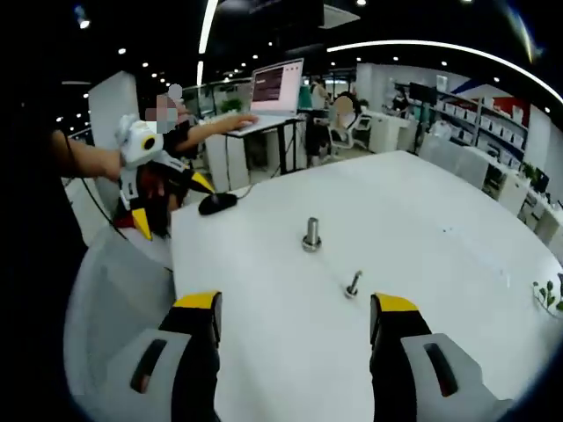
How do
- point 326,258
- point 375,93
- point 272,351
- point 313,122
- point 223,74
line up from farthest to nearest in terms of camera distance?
1. point 223,74
2. point 375,93
3. point 313,122
4. point 326,258
5. point 272,351

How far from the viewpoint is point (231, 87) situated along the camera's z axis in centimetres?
387.3

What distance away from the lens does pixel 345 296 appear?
26.2cm

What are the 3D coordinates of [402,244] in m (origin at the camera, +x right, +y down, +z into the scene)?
(0.241, 0.063, 0.338)

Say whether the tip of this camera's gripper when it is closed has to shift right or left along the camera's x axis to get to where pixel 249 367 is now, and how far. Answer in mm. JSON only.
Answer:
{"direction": "left", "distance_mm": 54}

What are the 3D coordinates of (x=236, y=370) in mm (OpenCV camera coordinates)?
(-67, 202, 172)

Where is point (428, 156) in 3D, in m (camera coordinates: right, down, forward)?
(0.787, -0.329, 0.788)

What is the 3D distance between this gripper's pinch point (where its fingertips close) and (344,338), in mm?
152

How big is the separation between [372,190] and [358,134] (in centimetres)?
301.2

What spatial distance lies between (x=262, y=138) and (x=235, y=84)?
3.199m

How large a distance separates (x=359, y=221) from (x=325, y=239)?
4.00 inches

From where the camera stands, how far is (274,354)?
0.637 ft

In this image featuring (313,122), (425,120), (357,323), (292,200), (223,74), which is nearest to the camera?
(357,323)

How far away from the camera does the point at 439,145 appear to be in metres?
0.720

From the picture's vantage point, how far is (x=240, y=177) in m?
2.047

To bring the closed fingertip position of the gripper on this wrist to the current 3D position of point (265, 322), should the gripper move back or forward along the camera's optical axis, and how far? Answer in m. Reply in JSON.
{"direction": "forward", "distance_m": 0.110}

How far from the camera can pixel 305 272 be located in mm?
307

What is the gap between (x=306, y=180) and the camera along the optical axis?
58.5 cm

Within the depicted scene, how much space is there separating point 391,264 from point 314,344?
202 millimetres

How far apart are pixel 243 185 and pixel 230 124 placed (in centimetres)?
162.0

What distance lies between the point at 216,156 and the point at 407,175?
190.1 centimetres

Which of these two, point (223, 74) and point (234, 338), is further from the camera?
point (223, 74)

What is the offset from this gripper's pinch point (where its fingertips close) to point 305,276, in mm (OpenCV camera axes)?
(26, 41, 175)

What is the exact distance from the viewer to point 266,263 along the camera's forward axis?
32.7cm

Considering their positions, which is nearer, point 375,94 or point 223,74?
point 375,94

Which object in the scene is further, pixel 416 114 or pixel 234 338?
pixel 416 114

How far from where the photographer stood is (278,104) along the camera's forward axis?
0.674 metres
